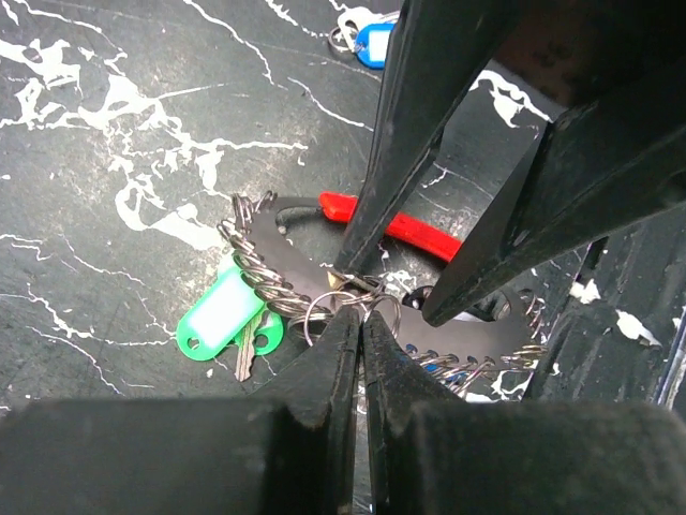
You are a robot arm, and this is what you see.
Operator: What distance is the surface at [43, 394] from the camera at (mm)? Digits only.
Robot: 196
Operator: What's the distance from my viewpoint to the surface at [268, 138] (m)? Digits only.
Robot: 0.228
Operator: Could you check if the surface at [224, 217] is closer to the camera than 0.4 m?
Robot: yes
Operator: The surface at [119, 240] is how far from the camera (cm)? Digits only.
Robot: 21.0
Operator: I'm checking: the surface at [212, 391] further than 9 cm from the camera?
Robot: yes
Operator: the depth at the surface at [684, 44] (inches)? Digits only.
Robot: 3.4
